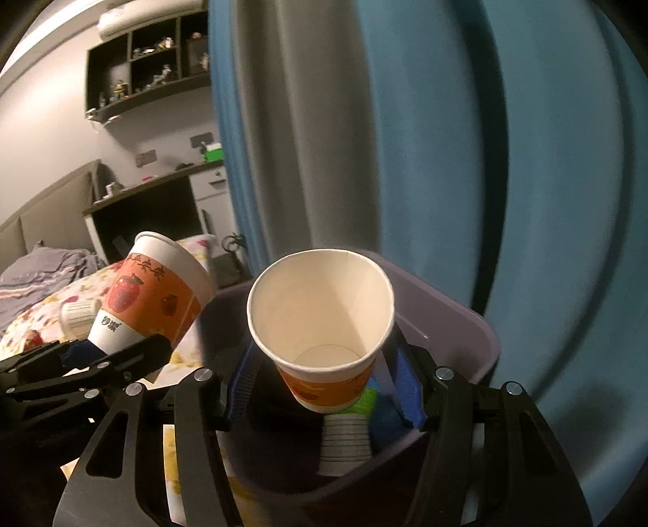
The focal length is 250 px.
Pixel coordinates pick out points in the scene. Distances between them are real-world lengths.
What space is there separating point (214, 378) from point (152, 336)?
2.24 inches

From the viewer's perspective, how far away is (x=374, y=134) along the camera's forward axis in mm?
274

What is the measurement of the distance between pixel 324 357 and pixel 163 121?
199.1cm

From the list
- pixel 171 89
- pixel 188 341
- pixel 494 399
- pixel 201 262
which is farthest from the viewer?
pixel 171 89

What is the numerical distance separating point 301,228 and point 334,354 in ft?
1.004

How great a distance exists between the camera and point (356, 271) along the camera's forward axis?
0.128m

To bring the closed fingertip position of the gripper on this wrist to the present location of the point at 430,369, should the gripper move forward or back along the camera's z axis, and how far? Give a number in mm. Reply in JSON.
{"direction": "back", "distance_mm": 50}

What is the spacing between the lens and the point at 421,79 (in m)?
0.157

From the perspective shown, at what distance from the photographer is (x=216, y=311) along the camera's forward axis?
255mm

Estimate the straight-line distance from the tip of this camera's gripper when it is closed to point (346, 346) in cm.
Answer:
2.7

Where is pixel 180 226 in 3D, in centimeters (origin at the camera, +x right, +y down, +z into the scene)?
(-87.8, -23.9, 134.9)

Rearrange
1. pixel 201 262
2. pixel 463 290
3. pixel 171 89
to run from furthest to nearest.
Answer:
pixel 171 89 → pixel 201 262 → pixel 463 290

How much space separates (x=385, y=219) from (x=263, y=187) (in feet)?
0.722

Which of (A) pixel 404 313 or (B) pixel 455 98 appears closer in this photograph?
(B) pixel 455 98

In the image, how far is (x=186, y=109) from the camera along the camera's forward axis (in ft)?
4.500

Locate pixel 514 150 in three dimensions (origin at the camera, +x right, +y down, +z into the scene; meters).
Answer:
(0.127, -0.077, 0.118)

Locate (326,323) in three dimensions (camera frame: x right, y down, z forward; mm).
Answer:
(1, 34, 145)

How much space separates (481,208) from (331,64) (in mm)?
241

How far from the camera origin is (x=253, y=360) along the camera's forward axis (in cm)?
9.4

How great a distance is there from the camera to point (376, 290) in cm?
11.7

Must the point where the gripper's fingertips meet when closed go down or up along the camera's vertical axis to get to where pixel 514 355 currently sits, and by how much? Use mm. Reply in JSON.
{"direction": "down", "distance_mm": 31}

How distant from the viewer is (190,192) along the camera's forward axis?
122.7 cm

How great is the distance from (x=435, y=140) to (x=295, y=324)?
0.597 feet

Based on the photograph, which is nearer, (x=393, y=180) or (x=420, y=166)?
(x=420, y=166)

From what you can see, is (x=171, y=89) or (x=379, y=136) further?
(x=171, y=89)

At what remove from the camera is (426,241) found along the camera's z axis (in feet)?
0.791

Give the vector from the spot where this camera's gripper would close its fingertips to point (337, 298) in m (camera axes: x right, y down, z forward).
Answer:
(0.007, -0.018, 0.008)
